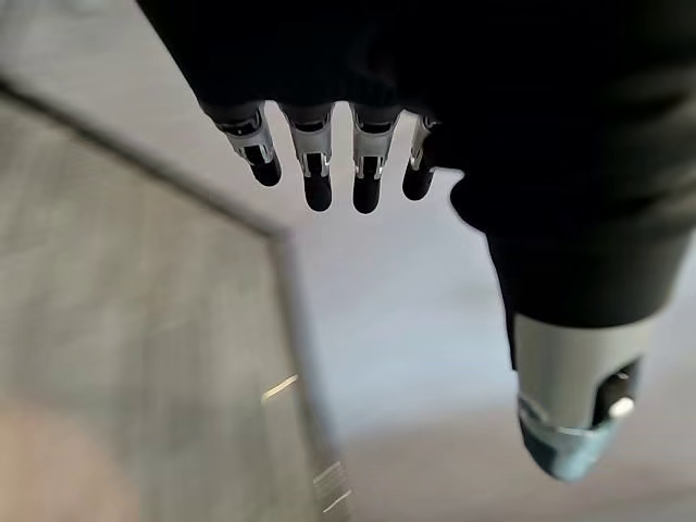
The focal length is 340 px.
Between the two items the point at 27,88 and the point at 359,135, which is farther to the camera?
the point at 27,88

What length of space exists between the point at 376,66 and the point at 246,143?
80 mm

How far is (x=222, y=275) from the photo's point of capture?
103.2 cm

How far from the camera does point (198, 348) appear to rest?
2.825 feet

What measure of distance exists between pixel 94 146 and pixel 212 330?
0.575 m

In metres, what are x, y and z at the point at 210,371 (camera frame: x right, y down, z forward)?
(-0.365, 0.230, 0.857)

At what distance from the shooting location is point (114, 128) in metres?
0.938

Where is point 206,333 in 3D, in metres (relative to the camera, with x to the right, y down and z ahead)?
(-0.392, 0.140, 0.894)

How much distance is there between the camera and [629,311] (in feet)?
0.192

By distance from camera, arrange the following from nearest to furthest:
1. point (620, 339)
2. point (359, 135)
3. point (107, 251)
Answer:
point (620, 339) < point (359, 135) < point (107, 251)

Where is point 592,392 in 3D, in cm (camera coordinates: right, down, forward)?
(4.7, 2.3, 6.9)

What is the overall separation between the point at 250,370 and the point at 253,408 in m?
0.102

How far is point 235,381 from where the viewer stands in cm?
89.6

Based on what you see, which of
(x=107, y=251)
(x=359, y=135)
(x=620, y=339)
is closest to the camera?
(x=620, y=339)

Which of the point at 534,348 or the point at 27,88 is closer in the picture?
the point at 534,348

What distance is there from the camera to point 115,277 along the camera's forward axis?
781mm

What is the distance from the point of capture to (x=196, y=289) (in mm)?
935

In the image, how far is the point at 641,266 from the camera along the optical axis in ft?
0.179

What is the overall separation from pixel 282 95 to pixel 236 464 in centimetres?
91.0

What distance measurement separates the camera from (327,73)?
65mm

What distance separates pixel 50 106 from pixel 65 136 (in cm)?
9.4

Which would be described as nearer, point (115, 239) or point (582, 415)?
point (582, 415)

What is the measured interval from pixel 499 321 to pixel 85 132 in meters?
1.154
